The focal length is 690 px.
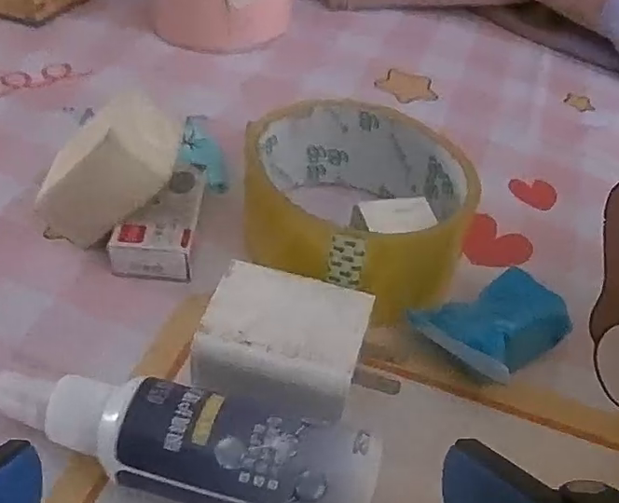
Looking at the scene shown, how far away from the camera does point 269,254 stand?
26.4cm

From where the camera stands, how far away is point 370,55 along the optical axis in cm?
41.3

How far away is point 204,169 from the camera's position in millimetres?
293

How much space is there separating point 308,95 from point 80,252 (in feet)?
0.529

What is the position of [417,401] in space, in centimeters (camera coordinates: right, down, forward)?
(3.8, 5.2, 23.8)

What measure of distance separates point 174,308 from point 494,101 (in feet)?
0.765

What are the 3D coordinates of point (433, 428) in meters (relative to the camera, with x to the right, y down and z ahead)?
(0.043, 0.060, 0.229)

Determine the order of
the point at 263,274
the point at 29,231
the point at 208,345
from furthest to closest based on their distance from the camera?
the point at 29,231, the point at 263,274, the point at 208,345

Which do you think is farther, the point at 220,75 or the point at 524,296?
the point at 220,75

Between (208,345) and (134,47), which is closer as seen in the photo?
(208,345)

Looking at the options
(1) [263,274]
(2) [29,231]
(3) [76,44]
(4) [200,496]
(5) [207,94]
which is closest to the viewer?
(4) [200,496]

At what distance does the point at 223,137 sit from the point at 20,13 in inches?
7.53

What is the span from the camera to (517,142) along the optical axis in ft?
1.190

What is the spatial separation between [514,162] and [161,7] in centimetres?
22.2

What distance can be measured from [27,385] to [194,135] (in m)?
0.163

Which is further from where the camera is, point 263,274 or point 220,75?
point 220,75

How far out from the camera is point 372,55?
41.3cm

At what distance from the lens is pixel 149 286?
26.4 cm

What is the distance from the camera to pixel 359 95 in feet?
1.240

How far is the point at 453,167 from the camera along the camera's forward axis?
0.896ft

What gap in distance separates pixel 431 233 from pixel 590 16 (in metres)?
0.274

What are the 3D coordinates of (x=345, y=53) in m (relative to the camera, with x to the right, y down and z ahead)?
(0.023, -0.120, 0.413)

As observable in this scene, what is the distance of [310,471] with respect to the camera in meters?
0.180
